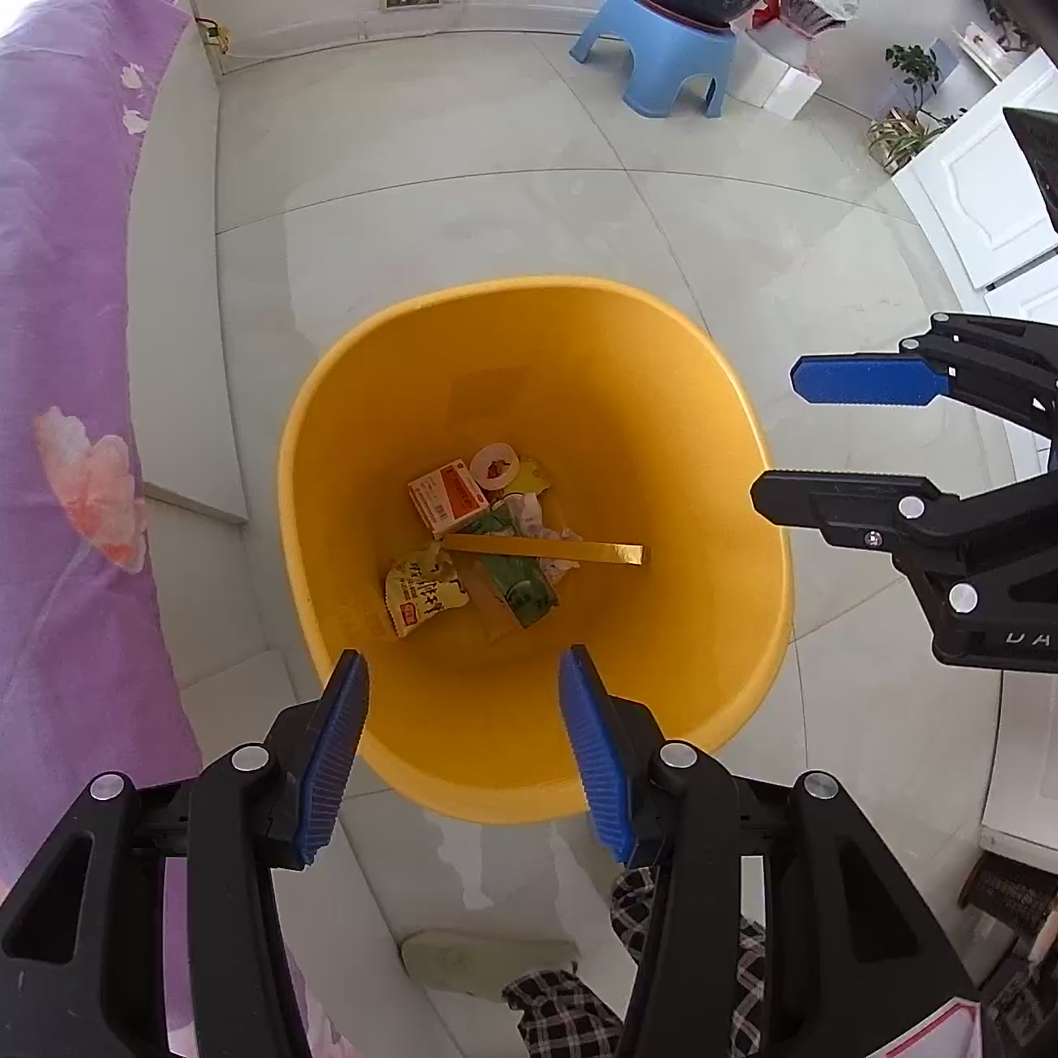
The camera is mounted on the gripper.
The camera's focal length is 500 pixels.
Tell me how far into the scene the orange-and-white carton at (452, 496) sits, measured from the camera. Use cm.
Roughly 38.5 cm.

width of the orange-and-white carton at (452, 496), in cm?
Roughly 5.1 cm.

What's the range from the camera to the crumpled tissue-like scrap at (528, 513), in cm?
Roughly 38.3 cm.

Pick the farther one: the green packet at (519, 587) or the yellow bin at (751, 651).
The green packet.

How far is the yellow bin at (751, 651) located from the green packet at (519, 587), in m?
Roughly 0.200 m.

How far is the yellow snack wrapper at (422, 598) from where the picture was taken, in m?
Roughly 0.360 m.

